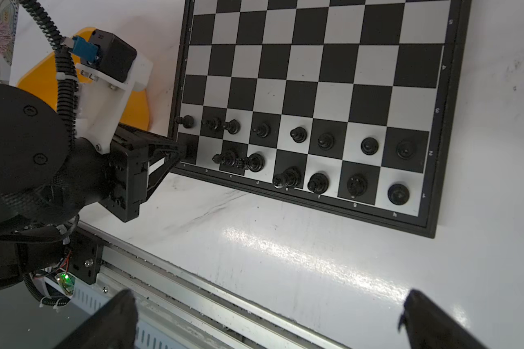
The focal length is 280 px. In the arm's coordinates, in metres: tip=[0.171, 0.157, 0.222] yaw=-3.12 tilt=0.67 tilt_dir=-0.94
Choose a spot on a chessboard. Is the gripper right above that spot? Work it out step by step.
Chessboard: pixel (319, 61)
Where the gripper would land: (347, 217)
Offset right in the picture ≈ -0.024 m
Offset up in the picture ≈ 0.149 m
Picture right, in the arm's axes = (cos(yaw), sin(yaw)) = (cos(-3.12), sin(-3.12)) = (-1.000, -0.022)
Picture up, in the arm's axes = (-sin(yaw), cos(yaw)) = (0.022, -1.000)
Move = offset right × picture right + offset up × picture up = -0.024 × (-1.000, -0.022) + 0.149 × (0.022, -1.000) = (0.027, -0.148) m
New position = tip + move = (0.171, 0.157) + (0.027, -0.148) = (0.198, 0.009) m
Length of the move = √(0.027² + (-0.148)²) = 0.150 m
Lined up (within 0.02 m)? 0.150 ≥ 0.02, so no
